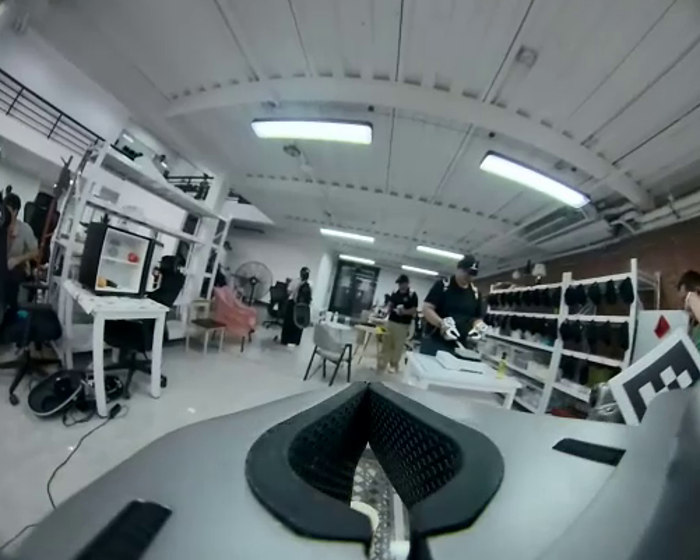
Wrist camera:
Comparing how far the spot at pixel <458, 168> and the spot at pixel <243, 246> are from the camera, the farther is the spot at pixel <243, 246>.
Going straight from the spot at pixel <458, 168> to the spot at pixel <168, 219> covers 6.18 metres.
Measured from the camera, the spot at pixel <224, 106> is 1.76 metres away.
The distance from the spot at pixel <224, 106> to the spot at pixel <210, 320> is 2.65 metres.
